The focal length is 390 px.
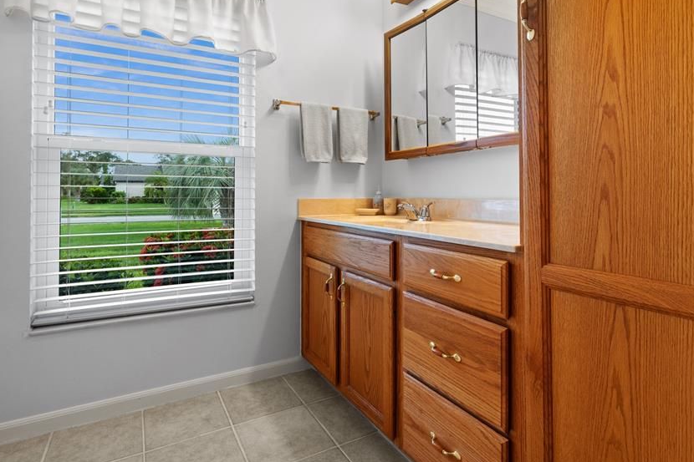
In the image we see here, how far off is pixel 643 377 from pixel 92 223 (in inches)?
80.5

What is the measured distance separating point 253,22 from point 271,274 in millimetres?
1319

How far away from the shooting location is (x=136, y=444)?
5.26 feet

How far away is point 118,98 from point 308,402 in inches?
68.4

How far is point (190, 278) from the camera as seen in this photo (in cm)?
203

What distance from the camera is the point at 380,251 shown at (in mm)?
1494

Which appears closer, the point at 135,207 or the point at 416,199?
the point at 135,207

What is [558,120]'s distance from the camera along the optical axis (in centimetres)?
89

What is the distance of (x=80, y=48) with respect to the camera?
175cm

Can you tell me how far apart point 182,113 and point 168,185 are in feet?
1.23

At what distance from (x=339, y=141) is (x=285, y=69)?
1.64 feet

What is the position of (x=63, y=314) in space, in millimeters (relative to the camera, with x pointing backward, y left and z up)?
(-1711, 1272, -376)

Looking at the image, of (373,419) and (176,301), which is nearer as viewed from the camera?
(373,419)

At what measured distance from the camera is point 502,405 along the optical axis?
1022 mm

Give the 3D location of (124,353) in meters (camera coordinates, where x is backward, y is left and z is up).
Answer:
(-1.83, 1.07, -0.59)

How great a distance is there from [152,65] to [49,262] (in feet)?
3.39

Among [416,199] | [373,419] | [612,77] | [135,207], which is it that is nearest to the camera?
[612,77]

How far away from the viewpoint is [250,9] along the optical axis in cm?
199

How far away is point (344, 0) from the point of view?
2.38 m

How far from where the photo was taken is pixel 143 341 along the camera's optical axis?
1.88m

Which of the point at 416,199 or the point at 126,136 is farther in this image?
the point at 416,199

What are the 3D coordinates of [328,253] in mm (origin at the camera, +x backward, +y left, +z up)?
(-1904, 95, -111)

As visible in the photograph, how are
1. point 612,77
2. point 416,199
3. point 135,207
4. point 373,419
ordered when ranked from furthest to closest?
point 416,199, point 135,207, point 373,419, point 612,77
